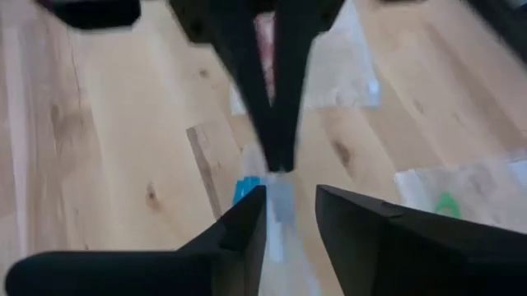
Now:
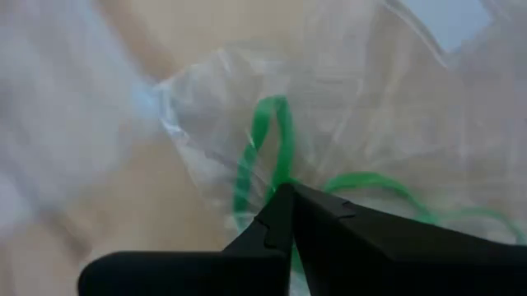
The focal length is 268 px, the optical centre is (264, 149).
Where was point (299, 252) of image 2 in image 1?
on the gripper
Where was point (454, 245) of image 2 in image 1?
on the gripper
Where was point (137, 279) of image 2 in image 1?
on the gripper
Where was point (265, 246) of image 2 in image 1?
on the gripper
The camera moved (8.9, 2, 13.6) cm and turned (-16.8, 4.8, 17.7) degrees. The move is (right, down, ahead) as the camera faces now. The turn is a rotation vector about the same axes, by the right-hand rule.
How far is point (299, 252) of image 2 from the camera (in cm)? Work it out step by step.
Match in image 1: it moves with the camera, so can't triangulate
Depth by eye ~ 8.5 cm
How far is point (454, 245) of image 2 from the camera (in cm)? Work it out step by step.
Match in image 1: it moves with the camera, so can't triangulate
Depth by eye ~ 4.6 cm
